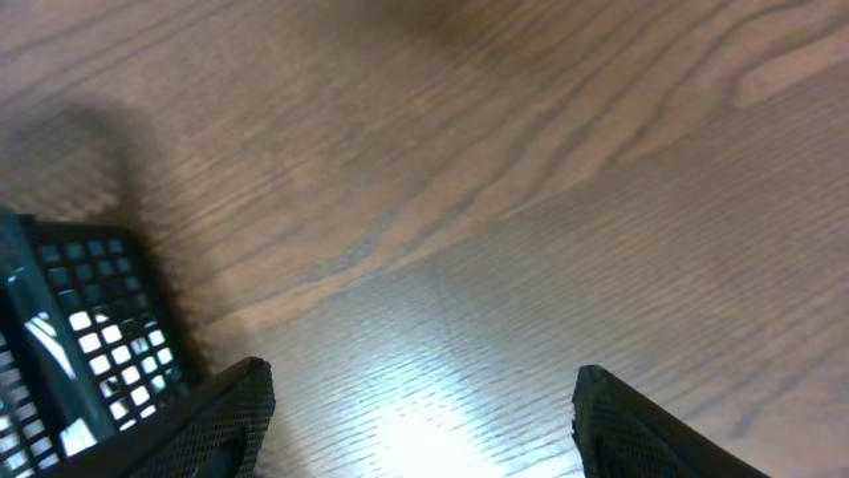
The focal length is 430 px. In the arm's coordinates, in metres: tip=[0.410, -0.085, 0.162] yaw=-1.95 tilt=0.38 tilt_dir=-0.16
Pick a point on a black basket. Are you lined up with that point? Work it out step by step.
Black basket: at (98, 367)
Going straight down, the gripper lands at: (445, 277)
Gap right in the image: about -0.174 m
Gap up in the image: about -0.039 m
Image right, in the arm's axes = (cos(yaw), sin(yaw)) = (cos(-1.95), sin(-1.95)) = (-0.370, -0.929)
Image up, in the arm's axes = (-sin(yaw), cos(yaw)) = (0.929, -0.370)
Move = gap right * image right + gap up * image up = -0.174 * (-0.370, -0.929) + (-0.039) * (0.929, -0.370) = (0.028, 0.176) m
Target = tip + move = (0.410, -0.085) + (0.028, 0.176) = (0.438, 0.091) m
Length of the move = sqrt(0.028^2 + 0.176^2) = 0.178 m
Lined up (within 0.02 m)? 0.178 >= 0.02, so no
